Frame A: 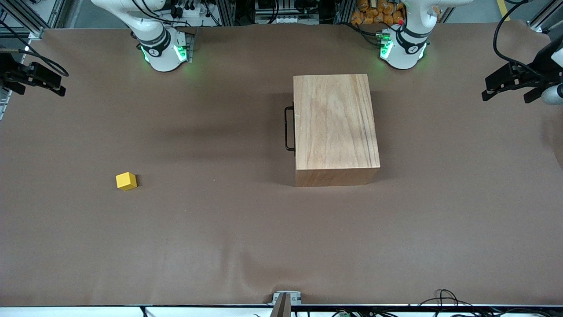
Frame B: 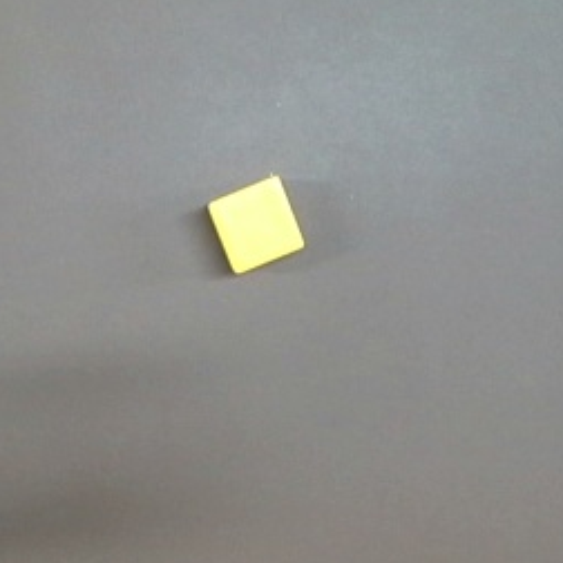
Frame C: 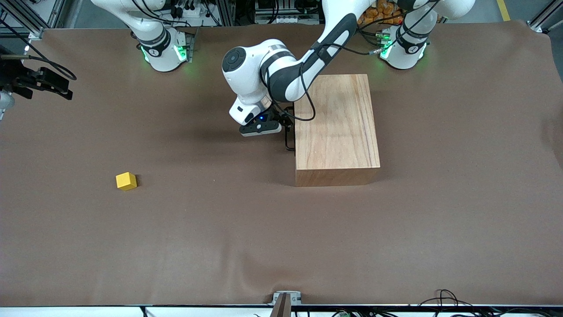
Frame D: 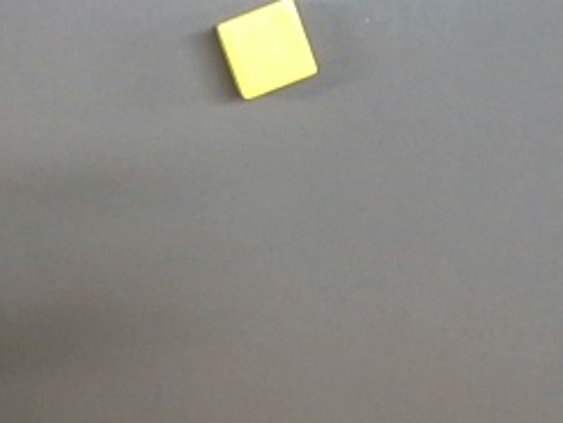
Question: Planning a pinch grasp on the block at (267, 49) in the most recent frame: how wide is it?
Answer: 5.4 centimeters.

